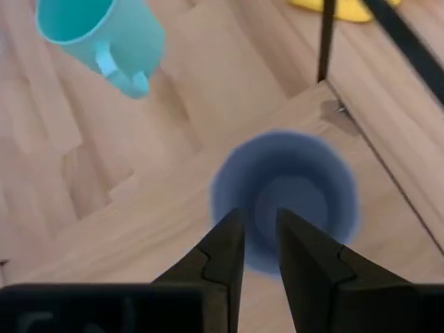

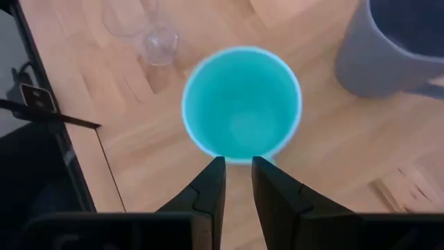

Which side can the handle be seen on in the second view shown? right
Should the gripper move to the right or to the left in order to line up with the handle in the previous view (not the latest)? left
